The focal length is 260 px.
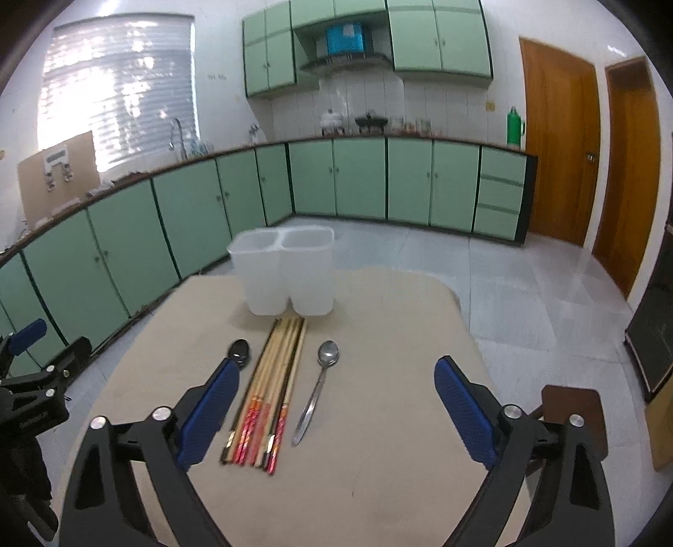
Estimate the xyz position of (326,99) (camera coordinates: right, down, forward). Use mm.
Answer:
(-106, -1946, 2180)

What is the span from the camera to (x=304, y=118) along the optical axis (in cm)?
239.1

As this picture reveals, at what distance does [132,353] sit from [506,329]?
1.327 meters

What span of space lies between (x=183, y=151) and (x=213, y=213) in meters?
0.710

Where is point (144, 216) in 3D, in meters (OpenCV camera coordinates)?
(-1.063, -0.386, 1.097)

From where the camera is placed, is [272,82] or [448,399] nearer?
[448,399]

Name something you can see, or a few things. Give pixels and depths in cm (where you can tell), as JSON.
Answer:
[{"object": "metal spoon", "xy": [320, 387], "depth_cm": 28.6}, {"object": "black spoon", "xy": [239, 351], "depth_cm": 32.3}, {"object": "brown stool", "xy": [578, 409]}, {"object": "white two-compartment utensil holder", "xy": [286, 274], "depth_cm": 36.2}, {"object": "beige table", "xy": [379, 463], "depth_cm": 20.2}]

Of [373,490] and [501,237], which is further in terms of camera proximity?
[501,237]

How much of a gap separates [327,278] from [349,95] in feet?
8.405

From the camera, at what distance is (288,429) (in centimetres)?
23.9

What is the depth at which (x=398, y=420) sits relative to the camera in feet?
0.791

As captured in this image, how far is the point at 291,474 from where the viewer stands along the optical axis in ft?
0.642

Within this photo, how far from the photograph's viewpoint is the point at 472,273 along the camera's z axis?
142.0 cm

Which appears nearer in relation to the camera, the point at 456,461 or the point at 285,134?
the point at 456,461

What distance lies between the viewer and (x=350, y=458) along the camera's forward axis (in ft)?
0.688

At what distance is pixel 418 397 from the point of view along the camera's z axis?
0.863 feet

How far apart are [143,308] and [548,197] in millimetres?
3374

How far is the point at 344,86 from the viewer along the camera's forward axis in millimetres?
2032
